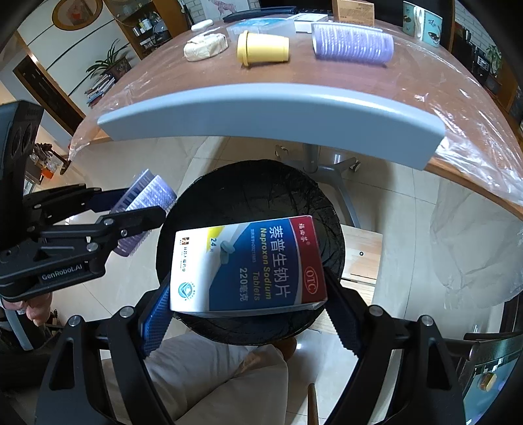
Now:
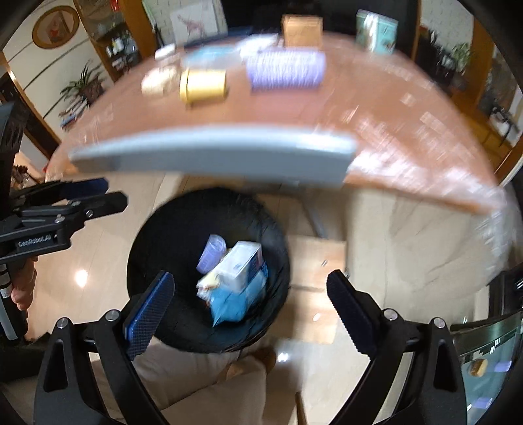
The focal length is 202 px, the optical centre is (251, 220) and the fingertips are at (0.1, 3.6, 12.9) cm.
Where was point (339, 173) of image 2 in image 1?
[428, 152]
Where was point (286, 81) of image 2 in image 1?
[356, 51]
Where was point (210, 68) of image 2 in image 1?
[264, 34]
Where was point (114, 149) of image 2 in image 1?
[158, 104]
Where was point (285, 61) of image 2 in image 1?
[355, 31]
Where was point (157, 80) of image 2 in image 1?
[202, 43]
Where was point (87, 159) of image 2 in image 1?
[122, 119]
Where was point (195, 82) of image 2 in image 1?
[256, 41]
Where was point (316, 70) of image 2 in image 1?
[387, 44]
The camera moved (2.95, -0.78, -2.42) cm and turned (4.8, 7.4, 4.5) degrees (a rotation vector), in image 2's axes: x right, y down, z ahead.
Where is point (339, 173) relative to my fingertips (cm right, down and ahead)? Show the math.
In image 1: (428, 152)
Lens distortion: too large to triangulate
Estimated depth ≈ 12.0 cm
Right of the camera ≈ 5.7 cm
Down from the camera ≈ -3.1 cm
From the fingertips = (right, down, depth) - fingertips = (5.7, -3.1, 12.0) - (0.1, 3.6, 12.9) = (5.6, -6.7, -0.9) cm
Is that point where the fingertips would close? no
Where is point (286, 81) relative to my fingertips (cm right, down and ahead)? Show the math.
In image 1: (356, 51)
Lens distortion: too large to triangulate
Estimated depth ≈ 15.5 cm
Right of the camera ≈ 3.3 cm
Down from the camera ≈ -13.1 cm
From the fingertips = (right, down, depth) - fingertips = (3.3, -13.1, 15.5) - (0.1, 3.6, 12.9) = (3.2, -16.7, 2.6) cm
Is that point where the fingertips would close? no
